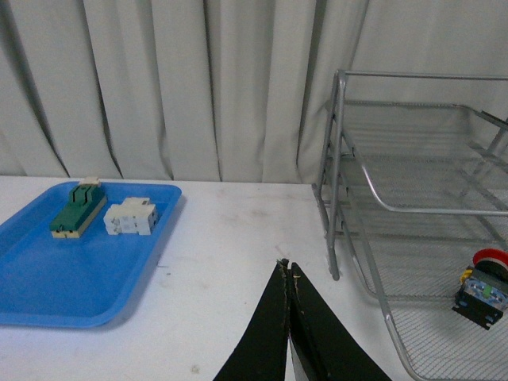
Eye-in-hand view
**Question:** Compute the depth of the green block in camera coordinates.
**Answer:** 52.9 cm.

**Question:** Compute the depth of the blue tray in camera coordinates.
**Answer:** 46.3 cm.

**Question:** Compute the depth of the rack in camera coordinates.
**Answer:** 44.4 cm.

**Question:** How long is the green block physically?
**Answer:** 12.2 cm.

